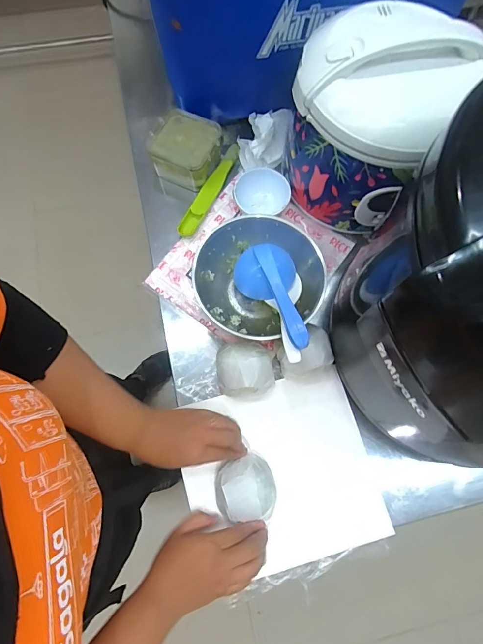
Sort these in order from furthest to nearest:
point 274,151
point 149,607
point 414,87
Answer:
point 274,151
point 414,87
point 149,607

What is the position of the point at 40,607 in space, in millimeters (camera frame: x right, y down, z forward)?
(-131, 187, 243)

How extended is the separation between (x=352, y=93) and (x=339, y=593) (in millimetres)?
1467

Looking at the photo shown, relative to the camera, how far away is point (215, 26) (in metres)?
0.55

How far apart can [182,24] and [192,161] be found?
0.611ft

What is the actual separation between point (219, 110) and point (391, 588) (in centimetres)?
151.2

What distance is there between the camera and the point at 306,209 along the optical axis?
0.63 m

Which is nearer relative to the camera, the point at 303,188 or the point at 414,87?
the point at 414,87

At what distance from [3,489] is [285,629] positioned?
1.35 m

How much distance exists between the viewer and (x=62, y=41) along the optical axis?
5.883 feet

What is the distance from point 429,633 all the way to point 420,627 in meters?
0.31

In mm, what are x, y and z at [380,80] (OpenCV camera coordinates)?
(178, -309, 481)

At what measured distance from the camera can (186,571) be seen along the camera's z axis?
0.45 meters

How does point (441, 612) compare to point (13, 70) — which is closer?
point (441, 612)

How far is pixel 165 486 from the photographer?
1.29 metres

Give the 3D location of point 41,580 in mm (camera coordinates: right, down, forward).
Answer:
(-134, 173, 249)

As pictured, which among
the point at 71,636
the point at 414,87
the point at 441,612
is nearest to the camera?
the point at 71,636

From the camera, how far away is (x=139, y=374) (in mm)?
1349

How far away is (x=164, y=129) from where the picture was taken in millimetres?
651

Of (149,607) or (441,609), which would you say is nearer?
(149,607)

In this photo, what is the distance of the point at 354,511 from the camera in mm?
545

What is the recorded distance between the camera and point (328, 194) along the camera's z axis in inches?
22.30

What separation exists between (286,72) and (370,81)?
205 millimetres
